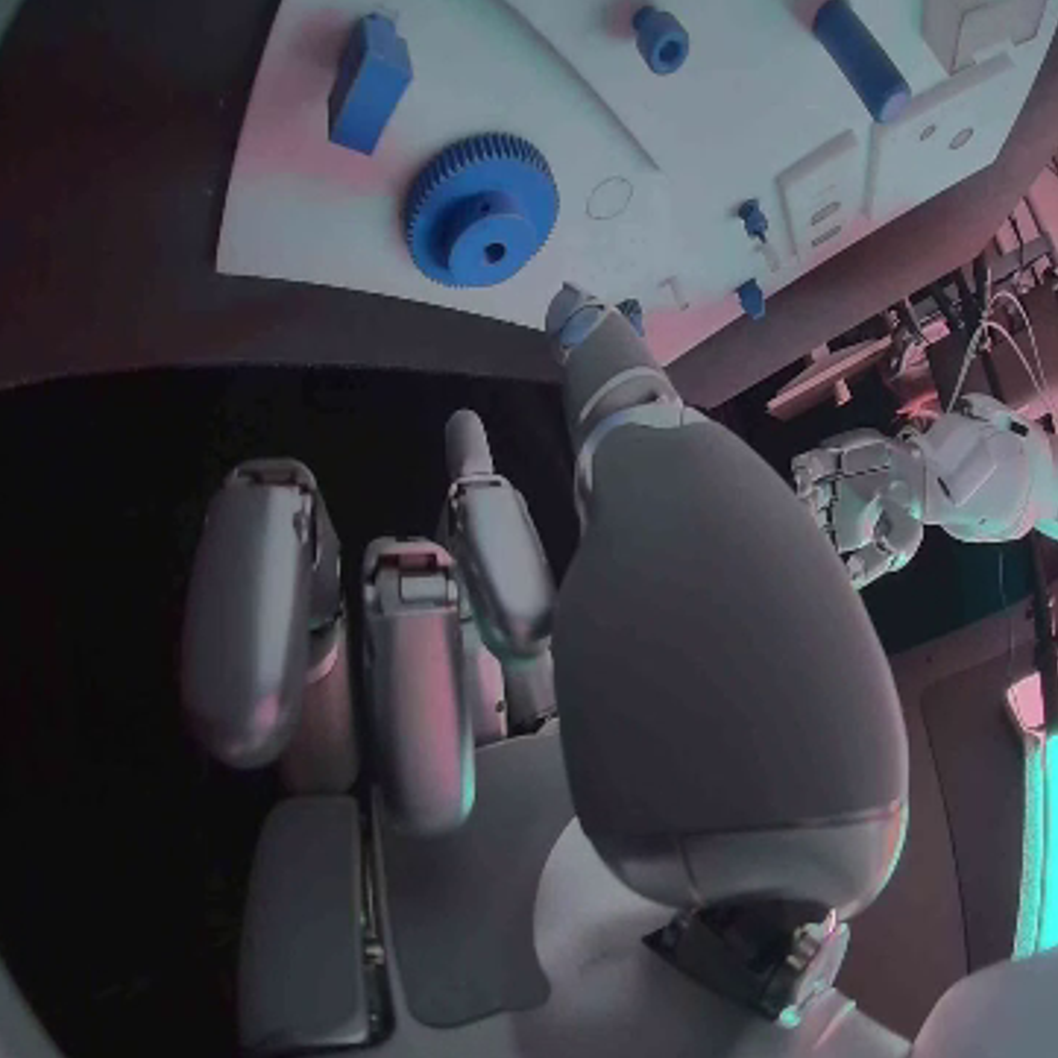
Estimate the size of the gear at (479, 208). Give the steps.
Real size ≈ 5.8 cm
Endpoints: (419, 269), (537, 151)
Size in the image = sqrt((537 - 419)^2 + (269 - 151)^2) = 167 px
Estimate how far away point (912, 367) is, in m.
1.179
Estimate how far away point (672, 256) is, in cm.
22.8
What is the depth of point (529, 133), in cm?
11.8
